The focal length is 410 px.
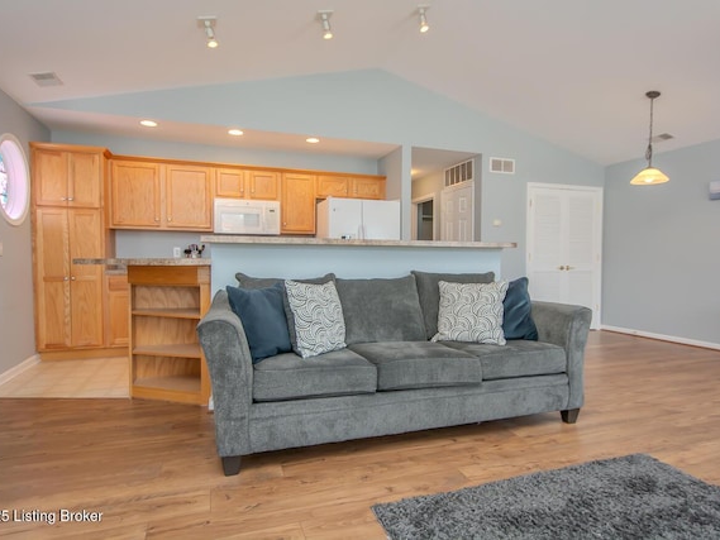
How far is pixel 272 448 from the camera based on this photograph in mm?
1988

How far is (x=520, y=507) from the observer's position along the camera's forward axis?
165 cm

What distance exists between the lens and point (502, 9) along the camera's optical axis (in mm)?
3599

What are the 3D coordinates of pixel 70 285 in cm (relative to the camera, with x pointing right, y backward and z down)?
(-302, -437, 16)

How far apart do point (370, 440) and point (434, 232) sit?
5041 mm

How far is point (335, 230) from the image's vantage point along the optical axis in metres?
4.90

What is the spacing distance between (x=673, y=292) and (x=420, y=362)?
15.4 feet

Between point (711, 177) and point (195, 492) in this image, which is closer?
point (195, 492)

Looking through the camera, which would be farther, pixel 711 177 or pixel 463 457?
pixel 711 177

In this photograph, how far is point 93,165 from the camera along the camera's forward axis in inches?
174

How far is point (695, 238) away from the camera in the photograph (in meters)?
4.94

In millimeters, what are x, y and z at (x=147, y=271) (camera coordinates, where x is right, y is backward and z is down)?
(-1522, -2992, 9)

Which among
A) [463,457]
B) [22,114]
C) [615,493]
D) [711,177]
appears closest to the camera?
[615,493]

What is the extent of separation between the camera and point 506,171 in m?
5.65

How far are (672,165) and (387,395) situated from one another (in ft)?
17.3

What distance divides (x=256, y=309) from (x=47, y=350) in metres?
3.32

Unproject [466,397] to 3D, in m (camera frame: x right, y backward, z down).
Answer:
(0.60, -2.32, 0.72)

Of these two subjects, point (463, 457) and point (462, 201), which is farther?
point (462, 201)

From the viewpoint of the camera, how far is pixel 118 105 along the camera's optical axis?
13.7 feet

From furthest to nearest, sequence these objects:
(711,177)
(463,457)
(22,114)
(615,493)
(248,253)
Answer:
(711,177), (22,114), (248,253), (463,457), (615,493)

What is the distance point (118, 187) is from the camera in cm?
475

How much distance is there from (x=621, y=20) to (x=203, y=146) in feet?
14.9

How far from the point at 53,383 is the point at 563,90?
5732 millimetres
